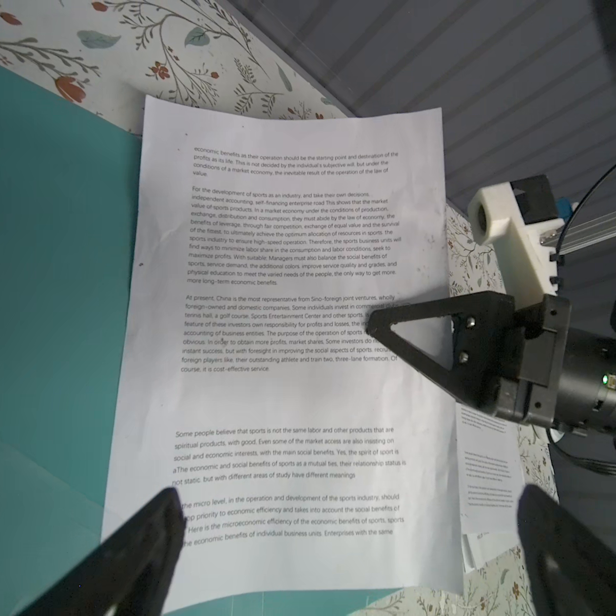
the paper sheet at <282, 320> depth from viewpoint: 232 millimetres.
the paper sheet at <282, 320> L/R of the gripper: Left.
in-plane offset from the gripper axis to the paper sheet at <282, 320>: Left: 42 millimetres; down: 23 millimetres.
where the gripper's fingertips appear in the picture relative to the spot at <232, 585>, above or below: Above.
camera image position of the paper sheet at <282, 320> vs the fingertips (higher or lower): Higher.
